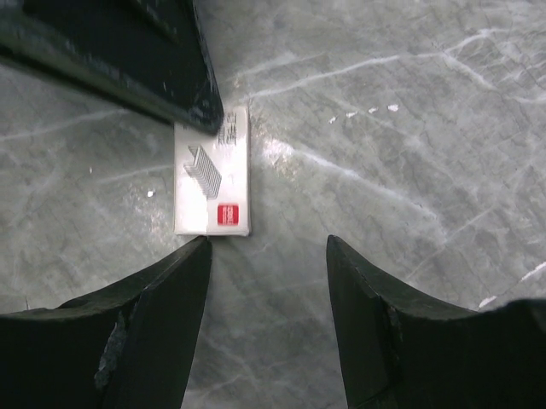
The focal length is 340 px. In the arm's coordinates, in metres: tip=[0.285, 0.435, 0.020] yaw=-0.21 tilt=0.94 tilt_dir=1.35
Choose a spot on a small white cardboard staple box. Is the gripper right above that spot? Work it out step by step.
Small white cardboard staple box: at (211, 164)
Where the gripper would land: (267, 243)
Offset right in the picture ≈ -0.024 m
Offset up in the picture ≈ 0.034 m
Picture right, in the arm's axes = (cos(yaw), sin(yaw)) = (cos(-0.21), sin(-0.21)) = (0.978, -0.208)
Picture up, in the arm's axes = (-sin(yaw), cos(yaw)) = (0.208, 0.978)
Move = offset right · picture right + offset up · picture up = -0.024 · (0.978, -0.208) + 0.034 · (0.208, 0.978) = (-0.016, 0.038) m
Goal = tip + move = (0.285, 0.435) + (-0.016, 0.038) = (0.269, 0.473) m
Distance to move = √((-0.016)² + 0.038²) = 0.041 m
Lined up (within 0.02 m)? 0.041 ≥ 0.02, so no
